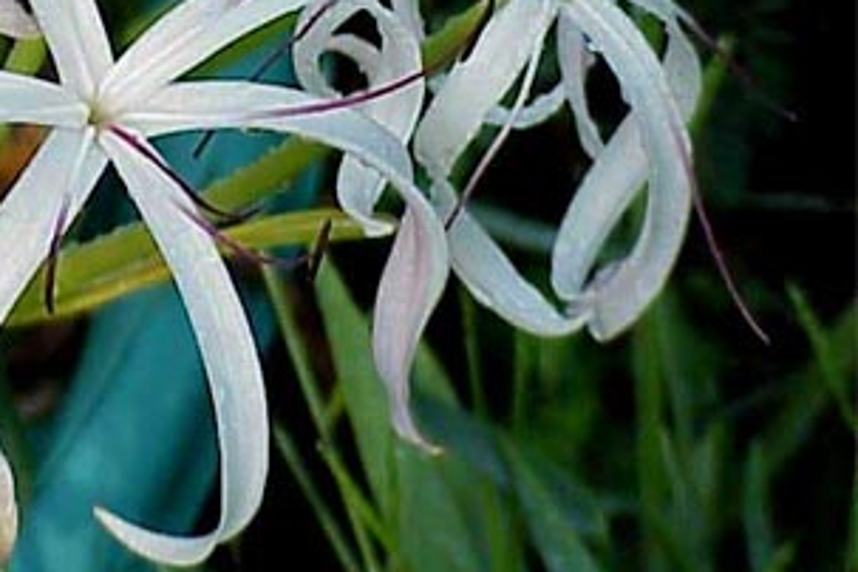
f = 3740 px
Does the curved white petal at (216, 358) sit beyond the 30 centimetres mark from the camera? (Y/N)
Y

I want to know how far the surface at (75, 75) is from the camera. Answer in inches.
26.4

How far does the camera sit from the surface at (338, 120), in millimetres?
672

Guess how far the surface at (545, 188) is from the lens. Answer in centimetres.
124.7

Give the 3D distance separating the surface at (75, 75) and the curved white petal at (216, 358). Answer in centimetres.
5.7

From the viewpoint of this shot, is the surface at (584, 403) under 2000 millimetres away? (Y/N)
Y

